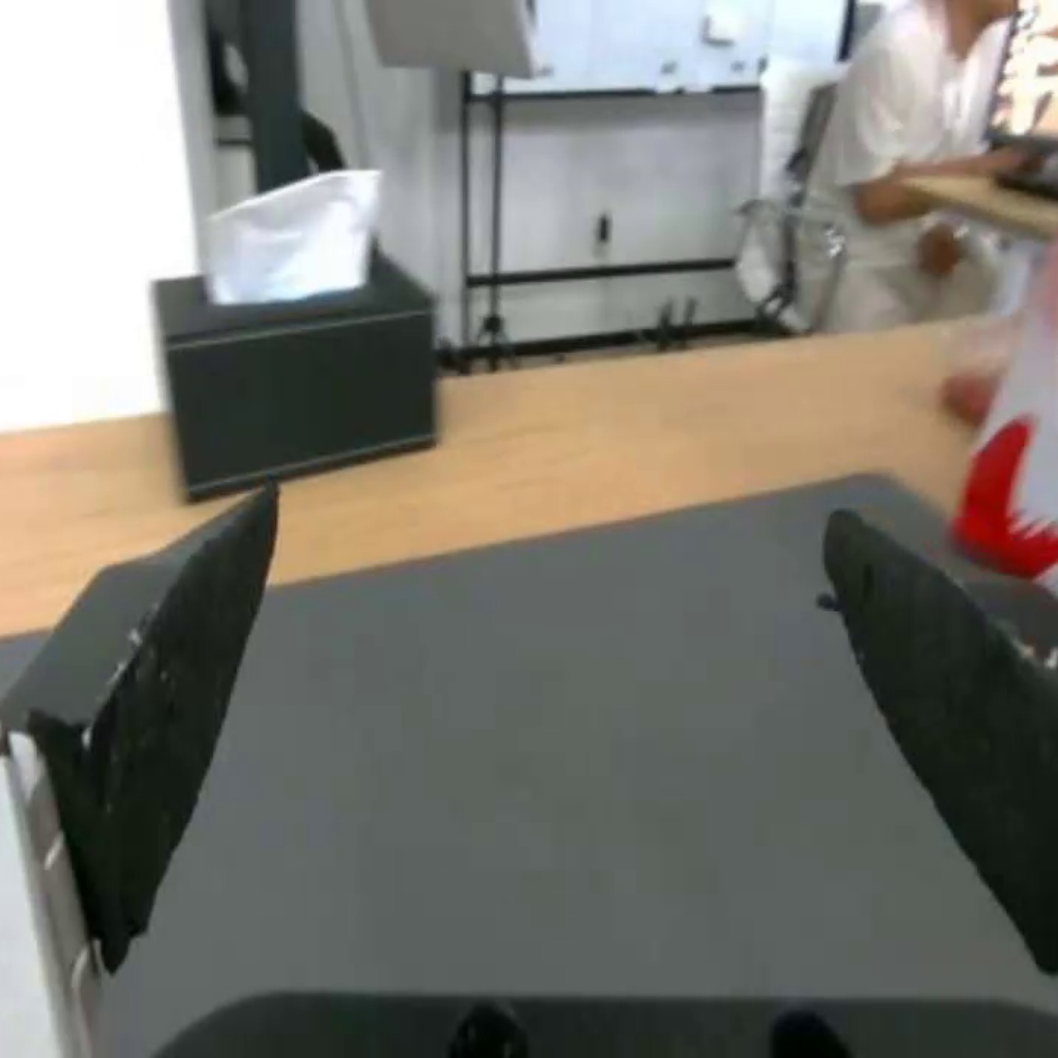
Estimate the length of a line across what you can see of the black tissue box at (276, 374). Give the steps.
Real size ≈ 17.6 cm
Edge pixels: (170, 391), (434, 350)
Apparent size = √((434 − 170)² + (391 − 350)²) = 267 px
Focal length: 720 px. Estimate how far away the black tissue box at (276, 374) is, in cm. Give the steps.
Depth = focal length × real size / apparent size = 720 × 17.6 / 267 = 47.5 cm
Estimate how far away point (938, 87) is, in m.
1.851
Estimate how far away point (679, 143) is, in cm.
268.9
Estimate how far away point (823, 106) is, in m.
2.257
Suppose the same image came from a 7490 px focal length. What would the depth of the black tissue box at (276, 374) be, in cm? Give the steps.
Depth = focal length × real size / apparent size = 7490 × 17.6 / 267 = 493.7 cm
